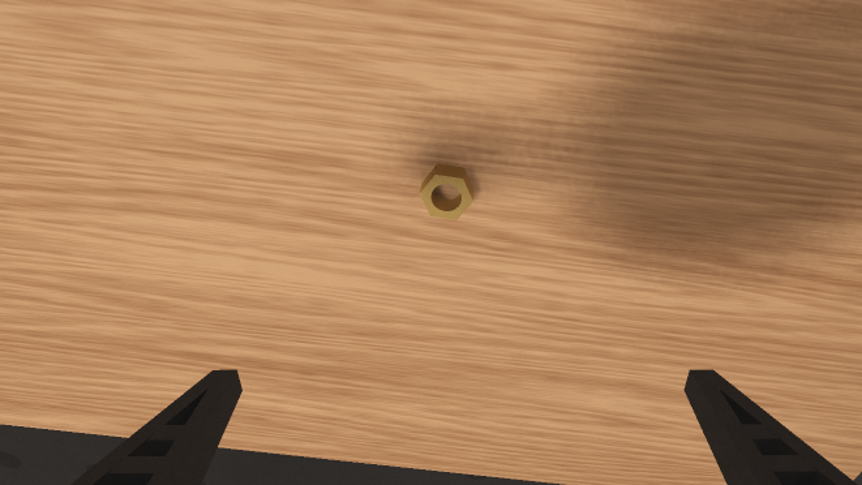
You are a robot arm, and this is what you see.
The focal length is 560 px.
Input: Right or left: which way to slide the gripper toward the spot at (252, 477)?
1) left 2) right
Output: 1
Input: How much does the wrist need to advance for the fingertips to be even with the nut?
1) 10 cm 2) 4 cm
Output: 1
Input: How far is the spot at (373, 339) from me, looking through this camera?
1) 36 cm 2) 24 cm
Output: 2
